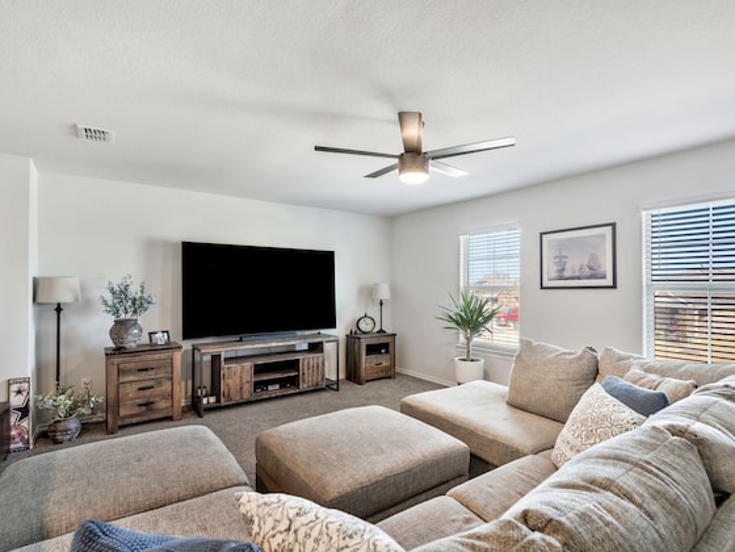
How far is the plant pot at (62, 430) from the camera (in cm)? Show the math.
Edges: (48, 434), (81, 426)
True size ≈ 28.9 cm
Size in the image = √((81 - 48)² + (434 - 426)²) = 34 px
Focal length ≈ 390 px
Distance = focal length · true size / size in the image = 390 · 28.9 / 34 = 331.5 cm
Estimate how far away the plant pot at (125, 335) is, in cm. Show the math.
Edges: (108, 332), (142, 332)
True size ≈ 31.1 cm
Size in the image = 142 - 108 = 34 px
Distance = focal length · true size / size in the image = 390 · 31.1 / 34 = 356.7 cm
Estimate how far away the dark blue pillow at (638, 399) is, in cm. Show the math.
Edges: (599, 382), (669, 404)
True size ≈ 33.0 cm
Size in the image = √((669 - 599)² + (404 - 382)²) = 73 px
Distance = focal length · true size / size in the image = 390 · 33.0 / 73 = 176.3 cm
